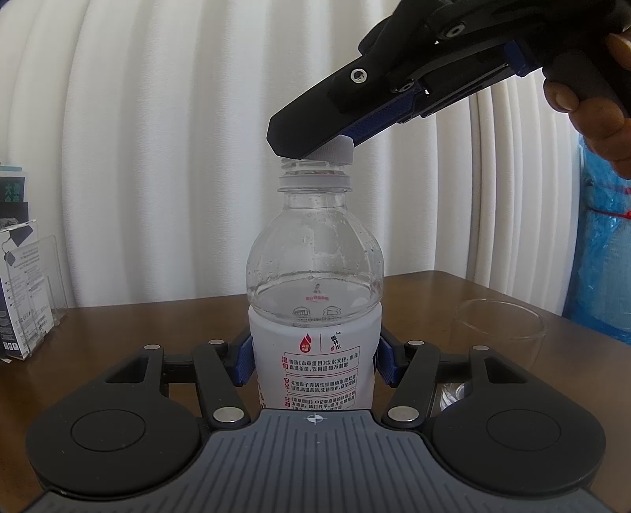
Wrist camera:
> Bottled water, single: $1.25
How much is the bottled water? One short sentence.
The bottled water costs $1.25.
> Camera-to-spot at (294, 175) range? Roughly is fine.
100 mm.
> What is the depth value of the spot at (160, 197)? Roughly is fine.
414 mm.
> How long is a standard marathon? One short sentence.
A standard marathon is about 42.2 kilometres long.
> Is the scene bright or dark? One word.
Bright
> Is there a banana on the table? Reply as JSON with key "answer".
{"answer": "no"}
> Could you work out the distance between the spot at (160, 197) and the cap near (335, 152)? Roughly is fine.
408 mm.
> how far past the cap near (335, 152) is the spot at (471, 319), depth-wise
Roughly is fine.
99 mm.
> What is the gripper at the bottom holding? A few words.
A clear plastic bottle
